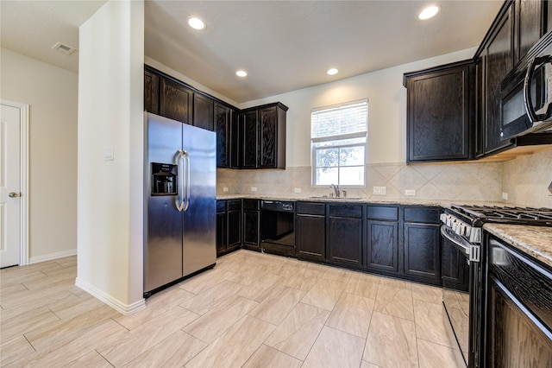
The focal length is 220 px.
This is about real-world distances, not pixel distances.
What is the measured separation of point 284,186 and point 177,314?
2645mm

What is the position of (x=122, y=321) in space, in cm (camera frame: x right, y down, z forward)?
(-126, 113, 180)

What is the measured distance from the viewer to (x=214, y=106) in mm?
3615

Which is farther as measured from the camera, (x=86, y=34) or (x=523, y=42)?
(x=86, y=34)

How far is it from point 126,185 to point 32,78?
2.83 meters

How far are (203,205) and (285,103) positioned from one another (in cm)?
249

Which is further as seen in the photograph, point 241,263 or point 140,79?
point 241,263

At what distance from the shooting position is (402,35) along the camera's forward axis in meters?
2.53

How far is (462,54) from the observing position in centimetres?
281

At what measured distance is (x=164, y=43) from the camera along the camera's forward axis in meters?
2.72

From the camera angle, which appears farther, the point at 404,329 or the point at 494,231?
the point at 404,329

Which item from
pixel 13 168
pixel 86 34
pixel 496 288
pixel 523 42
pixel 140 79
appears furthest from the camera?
pixel 13 168

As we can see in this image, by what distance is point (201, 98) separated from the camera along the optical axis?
338cm

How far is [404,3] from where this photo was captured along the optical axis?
2.08 m

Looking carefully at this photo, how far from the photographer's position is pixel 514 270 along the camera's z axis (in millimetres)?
864

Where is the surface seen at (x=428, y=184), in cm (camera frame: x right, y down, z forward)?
(205, 1, 296)

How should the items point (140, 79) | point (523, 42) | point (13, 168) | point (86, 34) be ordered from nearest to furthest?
point (523, 42) < point (140, 79) < point (86, 34) < point (13, 168)

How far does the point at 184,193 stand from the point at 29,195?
2.53 metres

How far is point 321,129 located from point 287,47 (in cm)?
142

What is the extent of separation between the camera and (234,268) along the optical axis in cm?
293

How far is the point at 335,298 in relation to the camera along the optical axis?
218 centimetres

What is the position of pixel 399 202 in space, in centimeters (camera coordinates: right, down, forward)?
(146, 22, 258)

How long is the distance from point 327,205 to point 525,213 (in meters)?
1.87
